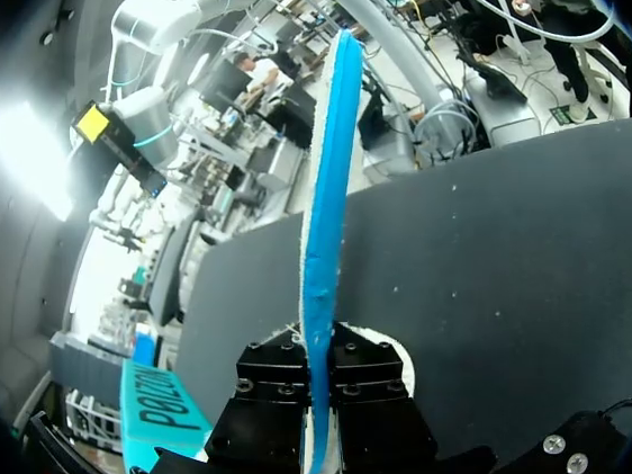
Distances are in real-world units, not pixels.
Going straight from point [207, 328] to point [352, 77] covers 49.5 cm.
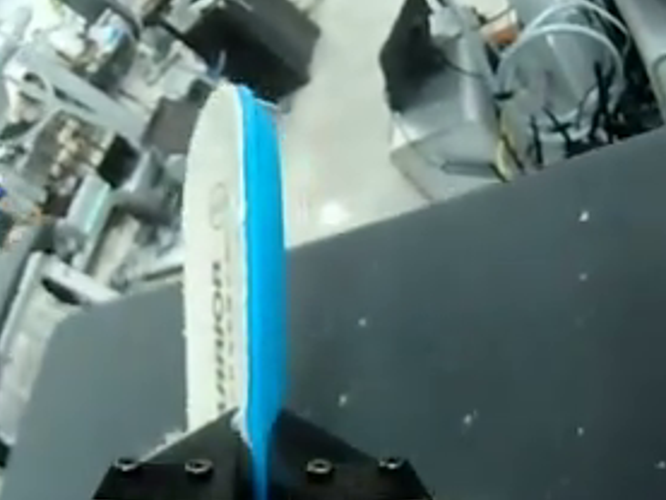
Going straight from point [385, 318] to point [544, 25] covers 78.0 cm.
